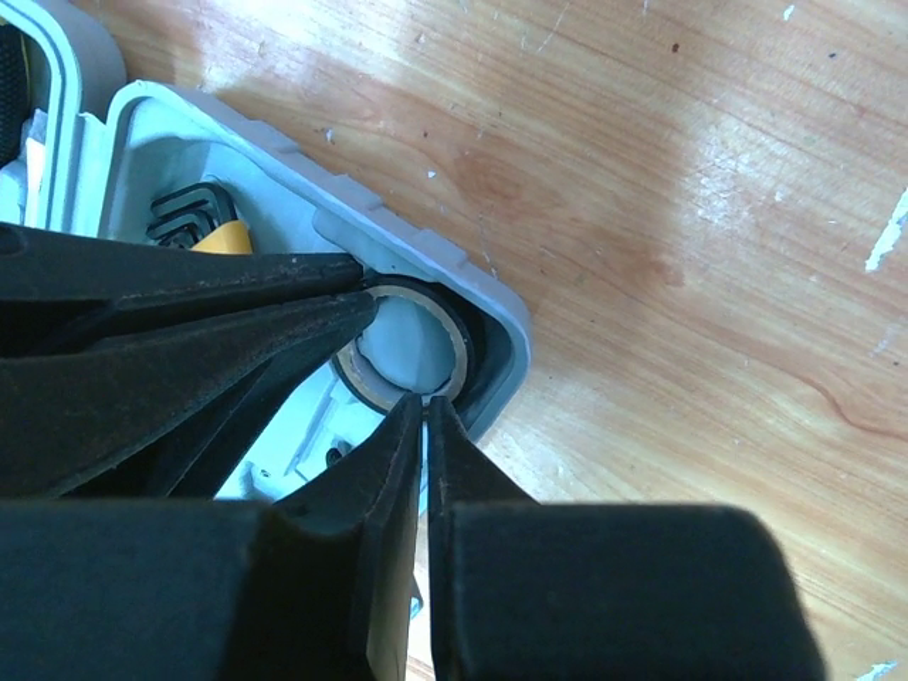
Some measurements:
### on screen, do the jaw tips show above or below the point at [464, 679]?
above

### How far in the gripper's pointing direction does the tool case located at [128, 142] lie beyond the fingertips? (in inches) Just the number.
1.9

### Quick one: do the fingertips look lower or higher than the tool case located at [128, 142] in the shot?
lower

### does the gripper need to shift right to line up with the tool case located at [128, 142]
no

